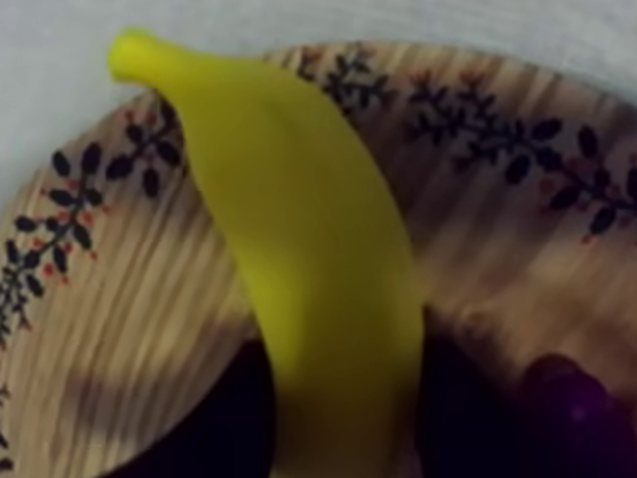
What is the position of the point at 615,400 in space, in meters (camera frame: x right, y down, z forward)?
(0.086, 0.047, 0.161)

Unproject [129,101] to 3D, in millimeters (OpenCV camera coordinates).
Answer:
(-54, -39, 170)

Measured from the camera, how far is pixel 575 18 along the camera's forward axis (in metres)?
0.156

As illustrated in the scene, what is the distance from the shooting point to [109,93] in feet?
0.575

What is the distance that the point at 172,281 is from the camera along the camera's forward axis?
0.577 ft

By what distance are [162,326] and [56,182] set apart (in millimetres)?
54

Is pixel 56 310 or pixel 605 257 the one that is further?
pixel 56 310

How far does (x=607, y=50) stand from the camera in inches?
6.13

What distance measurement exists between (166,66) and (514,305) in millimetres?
118

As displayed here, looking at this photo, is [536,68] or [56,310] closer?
[536,68]

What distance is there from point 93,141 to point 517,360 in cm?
13.7

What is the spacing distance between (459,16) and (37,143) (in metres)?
0.133

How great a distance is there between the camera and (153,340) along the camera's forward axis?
0.592ft

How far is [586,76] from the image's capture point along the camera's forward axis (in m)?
0.157

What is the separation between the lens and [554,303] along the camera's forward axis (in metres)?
0.163

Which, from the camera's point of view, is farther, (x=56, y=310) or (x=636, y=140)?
(x=56, y=310)

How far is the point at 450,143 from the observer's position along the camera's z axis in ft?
0.526

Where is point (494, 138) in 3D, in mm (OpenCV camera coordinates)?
(46, -27, 158)

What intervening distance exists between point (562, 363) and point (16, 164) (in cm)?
17.8

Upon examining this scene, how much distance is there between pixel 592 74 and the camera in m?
0.157

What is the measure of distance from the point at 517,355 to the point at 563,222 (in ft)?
0.129
